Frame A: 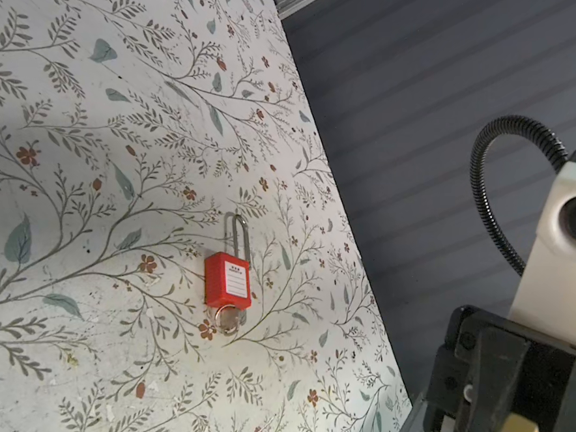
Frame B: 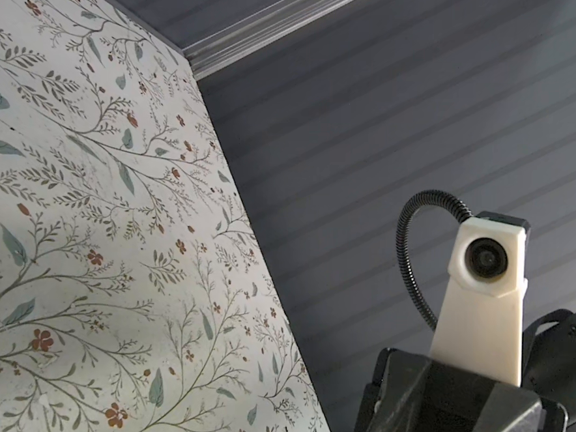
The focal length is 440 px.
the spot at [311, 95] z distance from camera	811 mm
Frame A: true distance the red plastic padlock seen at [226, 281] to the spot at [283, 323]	110 mm
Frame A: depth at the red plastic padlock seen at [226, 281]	441 mm
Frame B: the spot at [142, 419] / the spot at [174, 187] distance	275 mm
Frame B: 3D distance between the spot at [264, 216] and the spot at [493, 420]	680 mm
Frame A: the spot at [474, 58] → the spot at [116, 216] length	579 mm
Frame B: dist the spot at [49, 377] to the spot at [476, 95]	663 mm
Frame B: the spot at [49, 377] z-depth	354 mm
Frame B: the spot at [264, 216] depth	826 mm
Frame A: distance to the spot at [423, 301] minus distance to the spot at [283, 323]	234 mm
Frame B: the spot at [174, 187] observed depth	603 mm
